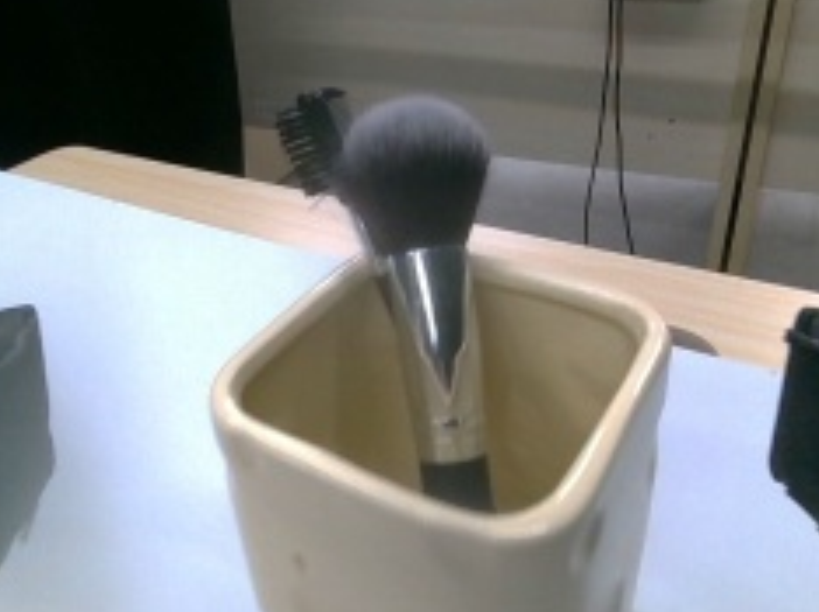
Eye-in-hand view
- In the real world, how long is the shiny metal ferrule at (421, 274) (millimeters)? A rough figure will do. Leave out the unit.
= 50
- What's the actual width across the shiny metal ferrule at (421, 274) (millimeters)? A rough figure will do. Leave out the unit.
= 17
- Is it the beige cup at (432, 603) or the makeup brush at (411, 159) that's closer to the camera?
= beige cup
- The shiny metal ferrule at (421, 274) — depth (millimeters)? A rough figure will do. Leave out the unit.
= 179
